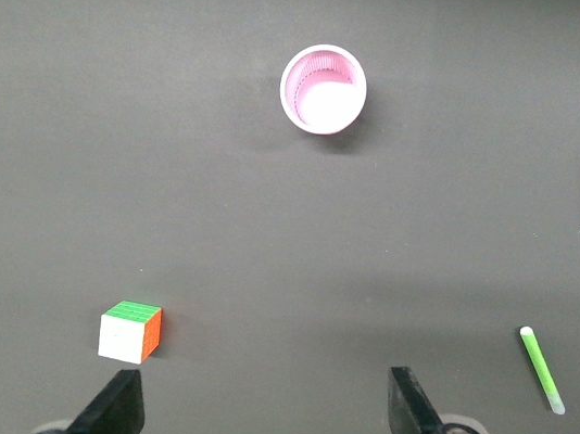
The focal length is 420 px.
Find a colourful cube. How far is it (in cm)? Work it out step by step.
Position in the image: (131, 332)
Endpoints: (100, 327), (160, 337)
Apparent size = √((160 − 100)² + (337 − 327)²) = 61 px
Physical size ≈ 8.3 cm
Distance from the camera = focal length × physical size / apparent size = 420 × 8.3 / 61 = 57.1 cm
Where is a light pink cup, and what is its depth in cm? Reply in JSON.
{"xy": [324, 90], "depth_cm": 51.7}
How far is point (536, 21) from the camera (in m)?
0.491
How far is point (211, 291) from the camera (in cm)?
59.5
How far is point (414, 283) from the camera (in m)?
0.563
